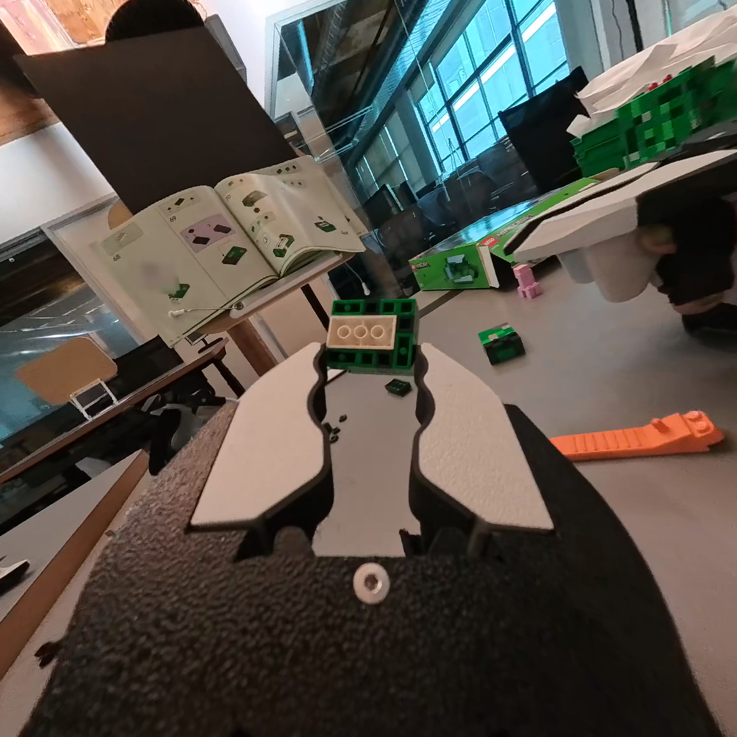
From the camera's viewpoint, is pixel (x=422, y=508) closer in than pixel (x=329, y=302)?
Yes.

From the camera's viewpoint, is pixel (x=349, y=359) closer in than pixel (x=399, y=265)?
Yes.

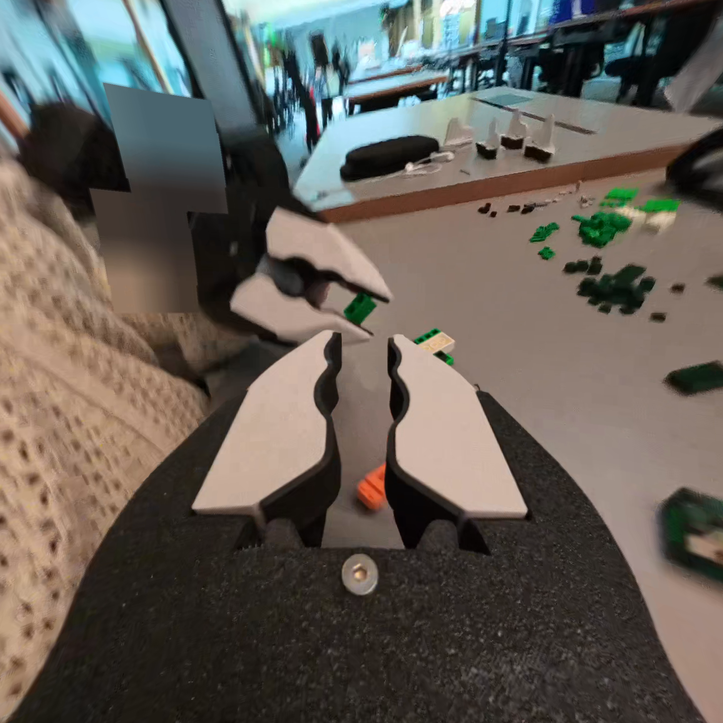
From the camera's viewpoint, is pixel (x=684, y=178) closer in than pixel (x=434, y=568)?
No.

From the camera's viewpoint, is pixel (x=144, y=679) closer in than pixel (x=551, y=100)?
Yes.

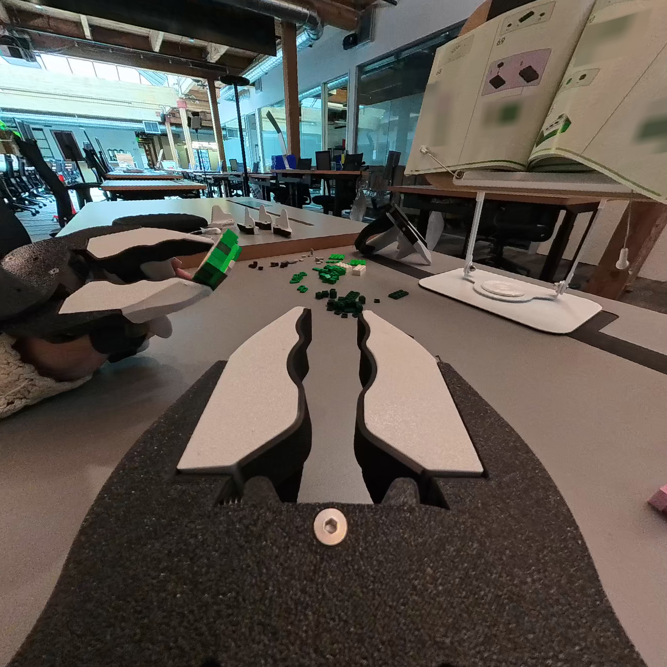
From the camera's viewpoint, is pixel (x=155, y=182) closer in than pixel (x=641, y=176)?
No.

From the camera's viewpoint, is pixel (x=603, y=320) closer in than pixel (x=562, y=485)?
No.

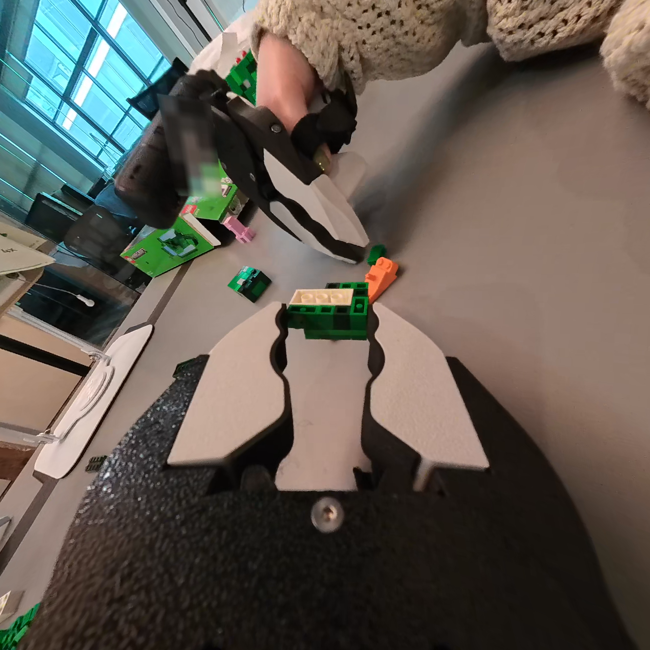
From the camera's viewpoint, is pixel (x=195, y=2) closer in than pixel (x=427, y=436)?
No.

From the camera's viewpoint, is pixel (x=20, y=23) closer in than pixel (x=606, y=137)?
No.

